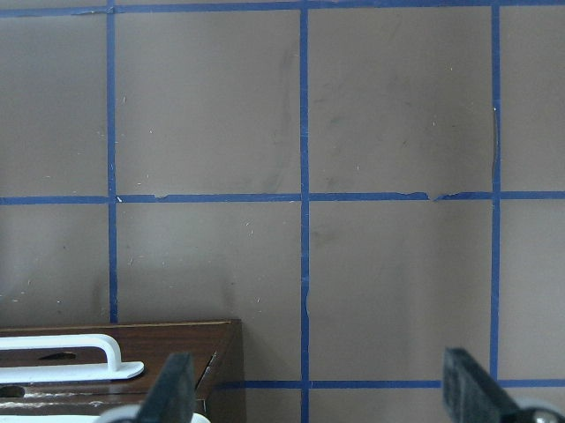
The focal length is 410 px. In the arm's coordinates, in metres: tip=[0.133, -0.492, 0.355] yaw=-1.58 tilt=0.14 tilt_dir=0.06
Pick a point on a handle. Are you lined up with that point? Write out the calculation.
Handle: at (110, 370)
Where the gripper would land: (300, 268)
Error right in the picture ≈ -0.181 m
Error up in the picture ≈ -0.078 m
Picture right, in the arm's axes = (cos(yaw), sin(yaw)) = (cos(-1.58), sin(-1.58)) = (-0.009, -1.000)
Picture up, in the arm's axes = (-sin(yaw), cos(yaw)) = (1.000, -0.009)
Move = error right × picture right + error up × picture up = -0.181 × (-0.009, -1.000) + (-0.078) × (1.000, -0.009) = (-0.076, 0.182) m
Goal = tip + move = (0.133, -0.492) + (-0.076, 0.182) = (0.057, -0.310) m
Length of the move = √((-0.076)² + 0.182²) = 0.197 m
Lined up (within 0.02 m)? 0.197 ≥ 0.02, so no
